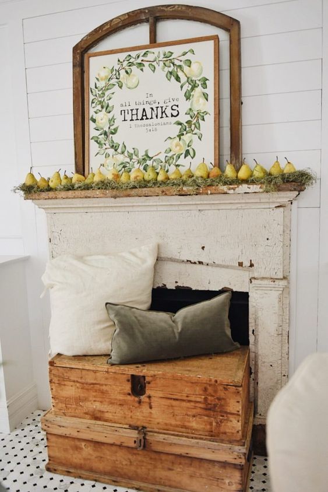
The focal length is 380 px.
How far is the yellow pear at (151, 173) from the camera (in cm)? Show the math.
Edges: (150, 166), (150, 181)
True size ≈ 7.8 cm
Size in pixels = 181 − 166 = 15 px
Distance = focal length × true size / size in pixels = 380 × 7.8 / 15 = 197.6 cm
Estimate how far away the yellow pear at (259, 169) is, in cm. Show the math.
Edges: (255, 159), (255, 179)
True size ≈ 9.2 cm
Size in pixels = 179 − 159 = 20 px
Distance = focal length × true size / size in pixels = 380 × 9.2 / 20 = 174.8 cm
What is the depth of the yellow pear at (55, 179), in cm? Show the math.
Edges: (55, 171), (55, 189)
True size ≈ 9.6 cm
Size in pixels = 189 − 171 = 18 px
Distance = focal length × true size / size in pixels = 380 × 9.6 / 18 = 202.7 cm
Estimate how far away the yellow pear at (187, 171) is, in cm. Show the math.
Edges: (191, 164), (181, 178)
True size ≈ 8.5 cm
Size in pixels = √((191 − 181)² + (178 − 164)²) = 17 px
Distance = focal length × true size / size in pixels = 380 × 8.5 / 17 = 190.0 cm
